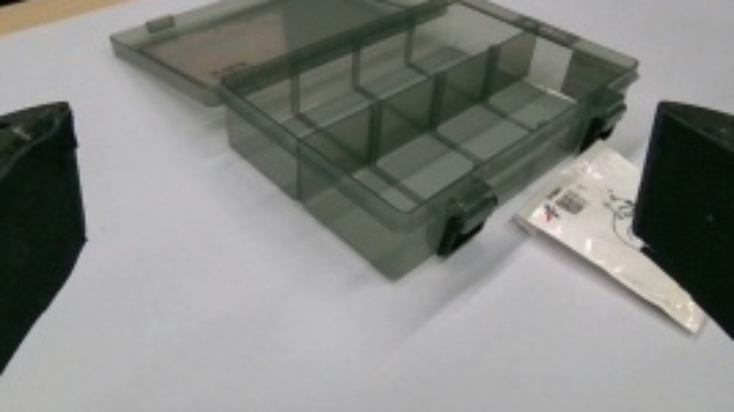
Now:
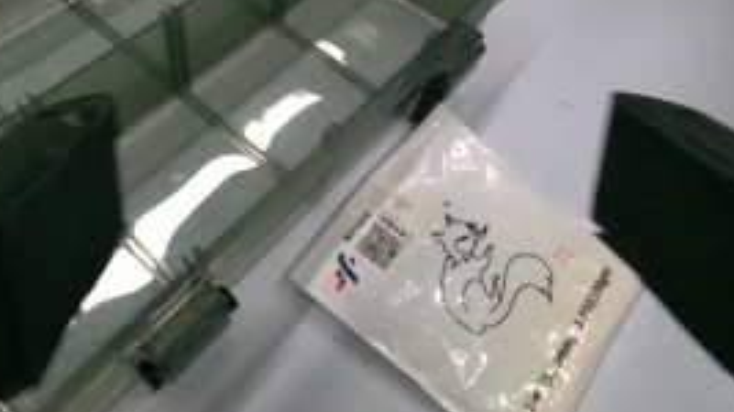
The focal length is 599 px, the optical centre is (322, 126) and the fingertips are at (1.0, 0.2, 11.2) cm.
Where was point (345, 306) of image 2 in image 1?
[554, 229]
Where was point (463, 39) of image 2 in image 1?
[609, 98]
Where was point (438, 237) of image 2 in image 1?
[607, 205]
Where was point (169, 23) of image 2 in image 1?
[437, 79]
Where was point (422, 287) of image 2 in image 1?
[601, 225]
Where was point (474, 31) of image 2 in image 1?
[616, 94]
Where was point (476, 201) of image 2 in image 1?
[629, 190]
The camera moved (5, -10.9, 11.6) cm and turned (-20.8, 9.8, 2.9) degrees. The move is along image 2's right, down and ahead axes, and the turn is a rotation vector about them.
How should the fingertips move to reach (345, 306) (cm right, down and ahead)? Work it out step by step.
Match in image 1: (554, 229)
Lens distortion: small
With the camera's turn undone = (554, 229) rotated by (20.8, -9.8, -2.9) degrees = (442, 0)
Parallax in y = 0 - 306 = -306 px
Pixels from centre = 0 - 126 = -126 px
Depth = (focal length * move down - pixels from centre * move ahead) / parallax = (599 * (-10.9) - (-126) * 11.6) / (-306) = (-6529.1 - (-1461.6)) / (-306) = -5067.5 / (-306) = 16.6 cm
Right of the camera = (x - centre x) * depth / focal length = (345 - 322) * 16.6 / 599 = 0.6 cm
Down from the camera = (y - centre y) * depth / focal length = (306 - 126) * 16.6 / 599 = 5.0 cm
From the fingertips = (right, down, depth) - fingertips = (0.6, 5.0, 16.6) - (1.0, 0.2, 11.2) = (-0.4, 4.8, 5.4) cm
Between the fingers? no
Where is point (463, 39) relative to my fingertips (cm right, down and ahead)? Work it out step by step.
Match in image 1: (609, 98)
Lens distortion: small
With the camera's turn undone = (609, 98) rotated by (20.8, -9.8, -2.9) degrees = (503, -138)
Parallax in y = -138 - 39 = -177 px
Pixels from centre = -138 - 126 = -264 px
Depth = (focal length * move down - pixels from centre * move ahead) / parallax = (599 * (-10.9) - (-264) * 11.6) / (-177) = (-6529.1 - (-3062.4)) / (-177) = -3466.7 / (-177) = 19.6 cm
Right of the camera = (x - centre x) * depth / focal length = (463 - 322) * 19.6 / 599 = 4.6 cm
Down from the camera = (y - centre y) * depth / focal length = (39 - 126) * 19.6 / 599 = -2.8 cm
From the fingertips = (right, down, depth) - fingertips = (4.6, -2.8, 19.6) - (1.0, 0.2, 11.2) = (3.6, -3.0, 8.4) cm
Between the fingers? no
